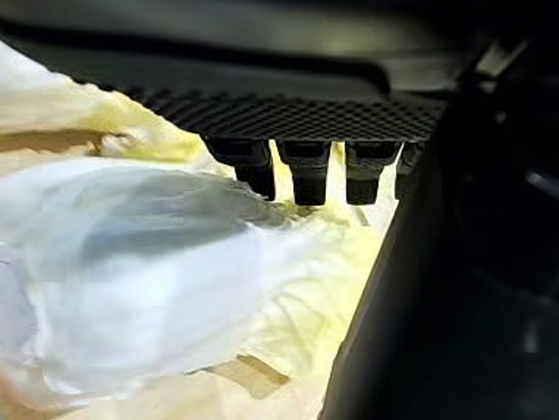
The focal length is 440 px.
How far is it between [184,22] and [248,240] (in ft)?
0.287

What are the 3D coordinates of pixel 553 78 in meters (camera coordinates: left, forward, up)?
(-0.029, 0.045, 0.014)

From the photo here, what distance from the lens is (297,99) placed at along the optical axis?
0.069 metres

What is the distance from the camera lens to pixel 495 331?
45 mm

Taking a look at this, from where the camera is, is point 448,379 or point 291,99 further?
point 291,99

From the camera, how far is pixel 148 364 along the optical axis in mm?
131

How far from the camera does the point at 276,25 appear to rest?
5.2 centimetres

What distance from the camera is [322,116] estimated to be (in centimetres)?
7.6

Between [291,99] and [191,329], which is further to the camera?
[191,329]

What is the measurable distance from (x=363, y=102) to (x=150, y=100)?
0.034 metres

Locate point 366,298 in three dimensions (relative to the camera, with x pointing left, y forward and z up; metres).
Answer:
(-0.011, 0.058, -0.012)

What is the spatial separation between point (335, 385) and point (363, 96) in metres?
0.042

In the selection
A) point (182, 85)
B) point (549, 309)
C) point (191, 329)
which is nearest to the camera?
point (549, 309)

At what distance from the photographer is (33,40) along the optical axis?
62 millimetres

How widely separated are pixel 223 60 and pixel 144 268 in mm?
77

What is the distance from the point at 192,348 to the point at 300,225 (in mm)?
52

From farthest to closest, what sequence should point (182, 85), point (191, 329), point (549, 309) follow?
point (191, 329)
point (182, 85)
point (549, 309)

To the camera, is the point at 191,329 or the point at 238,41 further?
the point at 191,329

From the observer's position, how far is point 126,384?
0.430 ft

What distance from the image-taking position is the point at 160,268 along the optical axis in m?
0.124

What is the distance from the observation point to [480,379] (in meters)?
0.048

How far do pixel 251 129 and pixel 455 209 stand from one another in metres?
0.048

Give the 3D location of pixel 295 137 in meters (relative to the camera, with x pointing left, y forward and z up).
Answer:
(-0.003, 0.087, 0.014)
